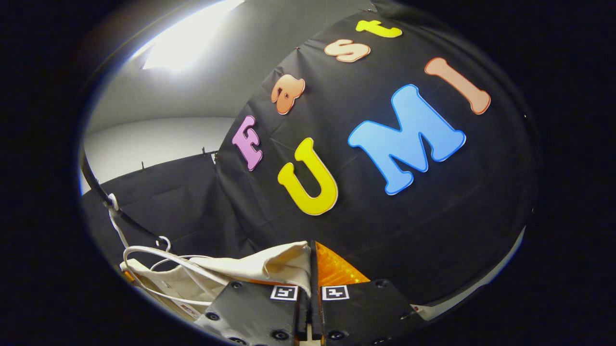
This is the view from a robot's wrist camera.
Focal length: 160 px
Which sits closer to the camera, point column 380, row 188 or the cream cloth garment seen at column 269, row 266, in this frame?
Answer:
the cream cloth garment seen at column 269, row 266
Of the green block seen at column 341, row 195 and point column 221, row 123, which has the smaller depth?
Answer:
not in view
